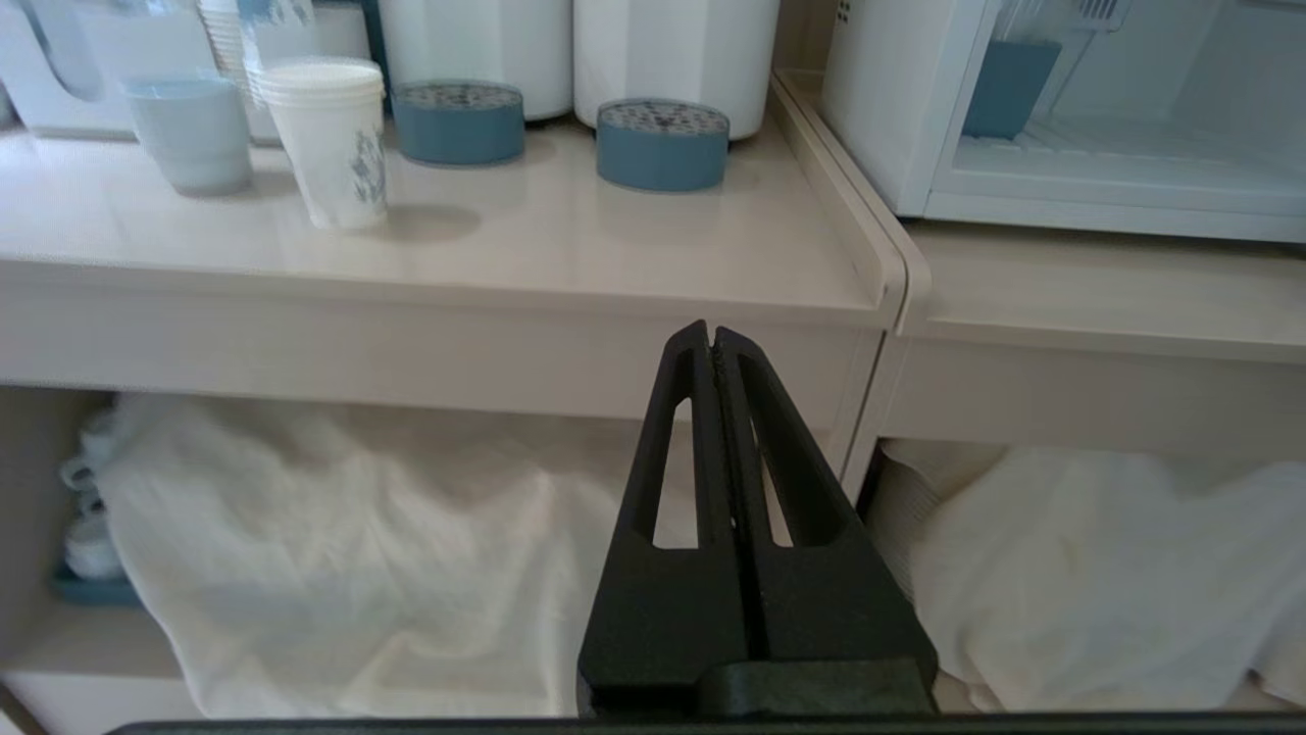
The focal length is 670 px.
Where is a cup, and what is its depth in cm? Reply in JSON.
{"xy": [188, 108], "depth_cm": 47.7}
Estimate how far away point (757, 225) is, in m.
0.521
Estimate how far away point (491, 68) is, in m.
0.657
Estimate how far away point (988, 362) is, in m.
0.442
